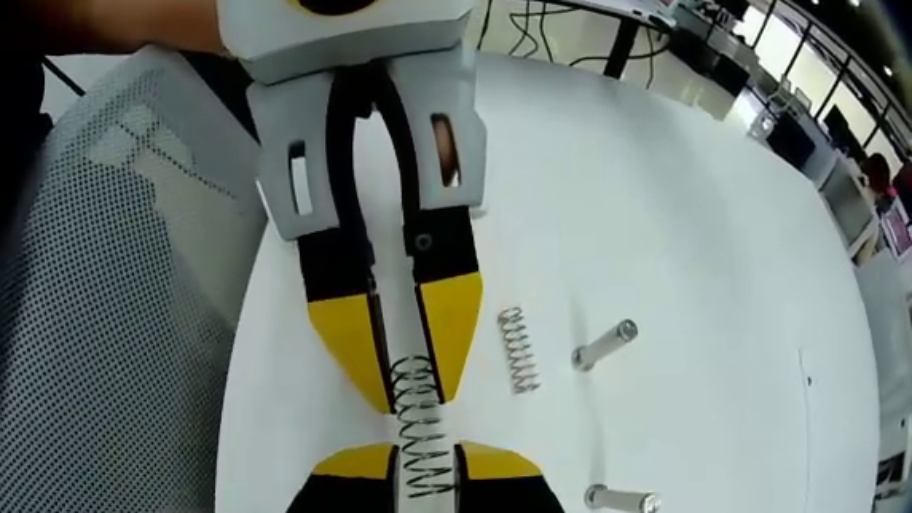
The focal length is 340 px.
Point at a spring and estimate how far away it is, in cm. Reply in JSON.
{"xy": [523, 375], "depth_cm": 19.2}
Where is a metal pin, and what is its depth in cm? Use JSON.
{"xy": [587, 356], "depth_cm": 18.2}
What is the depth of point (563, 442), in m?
0.175
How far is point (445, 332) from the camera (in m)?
0.111
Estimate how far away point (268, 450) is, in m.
0.173
